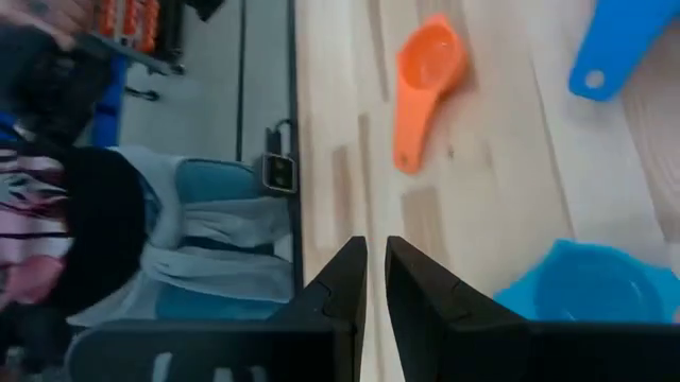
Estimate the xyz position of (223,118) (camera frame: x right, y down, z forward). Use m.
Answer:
(-0.869, -0.537, 2.448)

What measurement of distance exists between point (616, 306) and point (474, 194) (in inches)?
4.66

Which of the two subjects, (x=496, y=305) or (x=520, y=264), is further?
(x=520, y=264)

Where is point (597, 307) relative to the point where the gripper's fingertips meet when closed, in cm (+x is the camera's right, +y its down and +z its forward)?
(14.8, 5.3, 10.5)

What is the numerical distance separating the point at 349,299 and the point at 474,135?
0.858 ft

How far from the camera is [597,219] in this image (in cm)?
22.5

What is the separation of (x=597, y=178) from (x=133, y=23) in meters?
3.741

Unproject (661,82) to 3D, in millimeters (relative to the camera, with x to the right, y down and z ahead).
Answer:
(199, -70, 214)

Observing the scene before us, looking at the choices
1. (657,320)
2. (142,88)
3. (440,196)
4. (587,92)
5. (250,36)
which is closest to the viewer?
(657,320)

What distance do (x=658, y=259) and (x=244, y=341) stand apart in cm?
26.0

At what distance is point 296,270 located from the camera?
0.412 meters

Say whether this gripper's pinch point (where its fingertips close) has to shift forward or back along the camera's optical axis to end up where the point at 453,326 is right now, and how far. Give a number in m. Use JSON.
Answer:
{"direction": "back", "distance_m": 0.052}

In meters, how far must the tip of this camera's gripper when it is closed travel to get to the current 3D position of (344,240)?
0.265

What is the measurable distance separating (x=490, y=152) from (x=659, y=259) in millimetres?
127

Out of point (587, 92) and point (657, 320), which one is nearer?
point (657, 320)

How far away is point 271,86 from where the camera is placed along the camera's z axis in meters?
2.079

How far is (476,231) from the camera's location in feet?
0.913

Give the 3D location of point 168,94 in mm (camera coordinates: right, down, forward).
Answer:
(-1703, -948, 3283)

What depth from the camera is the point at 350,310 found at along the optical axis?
0.205ft

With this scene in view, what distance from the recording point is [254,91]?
2.211 metres

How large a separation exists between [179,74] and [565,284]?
363.0cm

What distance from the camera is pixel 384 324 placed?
1.059 ft

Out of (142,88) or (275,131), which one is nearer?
(275,131)

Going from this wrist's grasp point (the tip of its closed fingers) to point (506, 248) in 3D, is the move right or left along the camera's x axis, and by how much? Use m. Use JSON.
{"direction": "right", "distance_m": 0.112}

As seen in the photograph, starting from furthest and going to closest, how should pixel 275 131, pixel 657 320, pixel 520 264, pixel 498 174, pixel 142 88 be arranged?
1. pixel 142 88
2. pixel 275 131
3. pixel 498 174
4. pixel 520 264
5. pixel 657 320

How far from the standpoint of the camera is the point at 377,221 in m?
0.346

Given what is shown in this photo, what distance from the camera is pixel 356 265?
8.2cm
